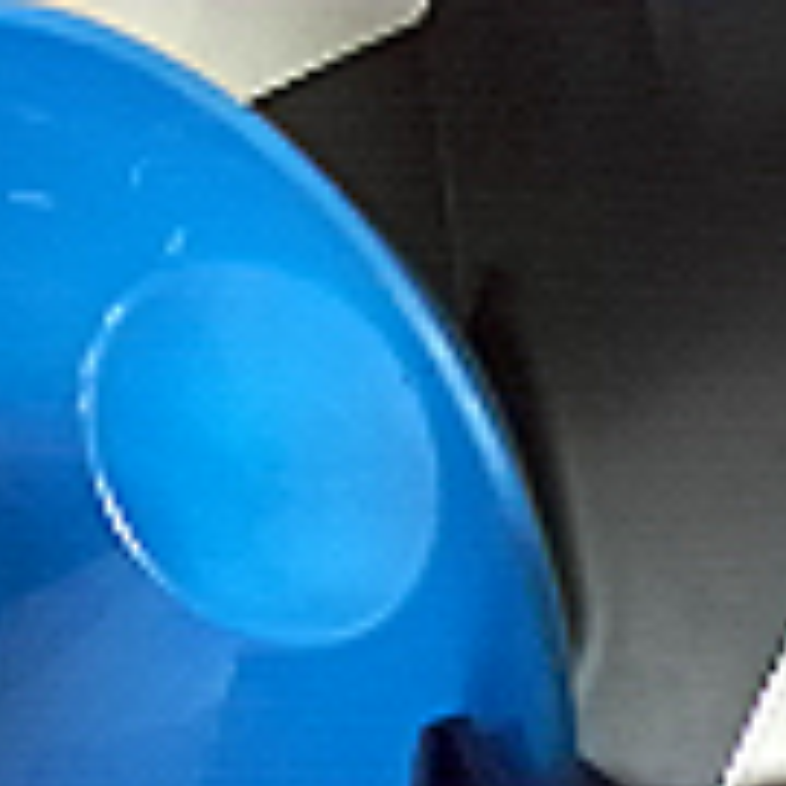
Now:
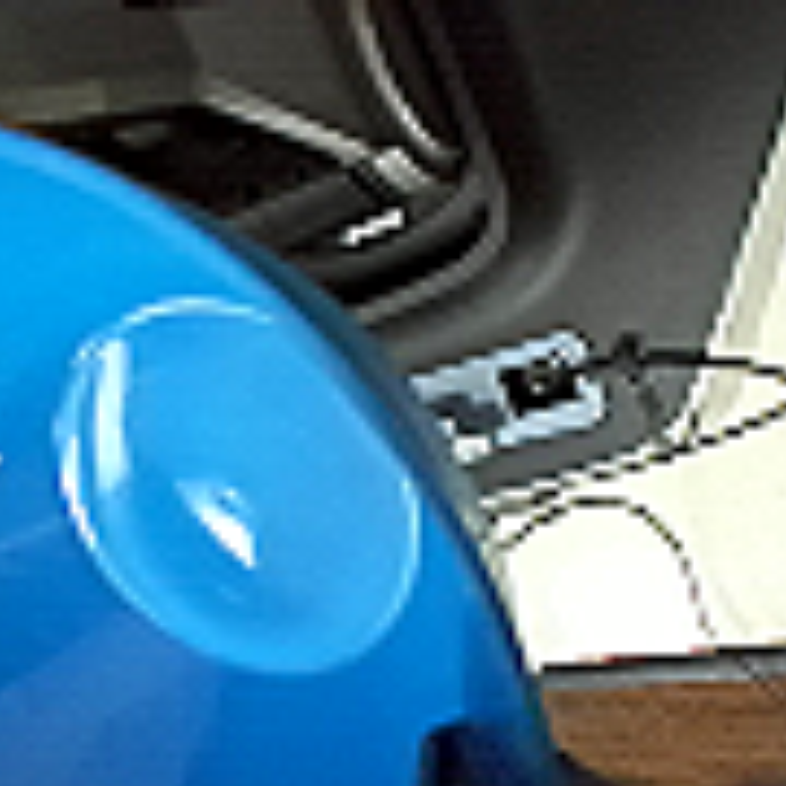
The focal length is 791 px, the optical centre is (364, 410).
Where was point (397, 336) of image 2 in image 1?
hidden
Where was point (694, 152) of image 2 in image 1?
[709, 638]
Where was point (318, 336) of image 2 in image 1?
moved
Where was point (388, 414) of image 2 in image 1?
moved
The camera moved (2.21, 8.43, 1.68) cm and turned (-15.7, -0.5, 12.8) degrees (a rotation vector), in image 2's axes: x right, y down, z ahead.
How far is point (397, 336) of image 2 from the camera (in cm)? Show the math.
In image 1: hidden, so can't triangulate
Estimated depth ~ 44.8 cm
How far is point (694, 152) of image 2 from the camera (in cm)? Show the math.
In image 1: (709, 638)
Lens distortion: small
Corrected for the turn = (709, 638) rotated by (15.7, 0.5, -12.8) degrees = (725, 337)
Shift in y = 337 - 152 = 185 px
Pixels from centre = 337 - 410 = -73 px
Depth = (focal length * move down - pixels from centre * move ahead) / shift = (791 * 8.43 - (-73) * 1.68) / 185 = (6668.13 - (-122.64)) / 185 = 6790.77 / 185 = 36.7 cm
